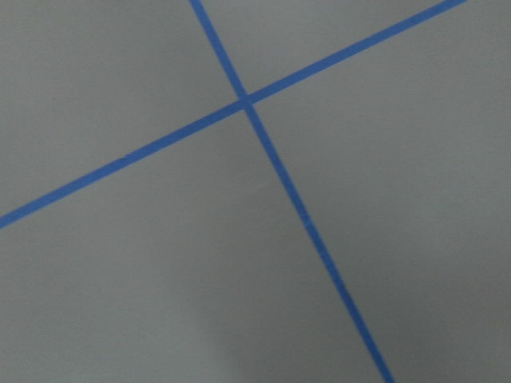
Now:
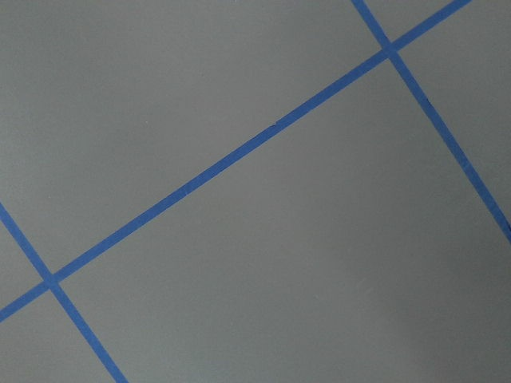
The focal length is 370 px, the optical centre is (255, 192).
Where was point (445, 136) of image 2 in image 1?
[289, 191]
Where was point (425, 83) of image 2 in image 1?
[276, 138]
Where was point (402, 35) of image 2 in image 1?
[259, 89]
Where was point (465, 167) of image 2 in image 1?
[305, 222]
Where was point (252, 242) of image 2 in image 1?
[86, 272]
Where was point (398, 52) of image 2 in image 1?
[254, 105]
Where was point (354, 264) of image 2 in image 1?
[187, 305]
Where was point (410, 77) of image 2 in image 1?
[262, 131]
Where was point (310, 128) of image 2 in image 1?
[159, 166]
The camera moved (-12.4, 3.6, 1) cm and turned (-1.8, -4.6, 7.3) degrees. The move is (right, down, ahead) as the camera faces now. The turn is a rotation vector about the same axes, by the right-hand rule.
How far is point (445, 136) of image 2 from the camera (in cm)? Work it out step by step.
In image 1: (289, 191)
Lens distortion: small
Without the rotation = (289, 191) rotated by (1.8, 4.6, -7.3) degrees = (318, 173)
Shift in x = 318 - 445 = -127 px
Pixels from centre = 318 - 255 = 63 px
Depth = (focal length * move right - pixels from centre * move ahead) / shift = (370 * (-12.4) - 63 * 1) / (-127) = (-4588 - 63) / (-127) = -4651 / (-127) = 36.6 cm
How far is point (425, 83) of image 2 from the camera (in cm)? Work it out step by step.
In image 1: (276, 138)
Lens distortion: small
Without the rotation = (276, 138) rotated by (1.8, 4.6, -7.3) degrees = (298, 121)
Shift in x = 298 - 425 = -127 px
Pixels from centre = 298 - 255 = 43 px
Depth = (focal length * move right - pixels from centre * move ahead) / shift = (370 * (-12.4) - 43 * 1) / (-127) = (-4588 - 43) / (-127) = -4631 / (-127) = 36.5 cm
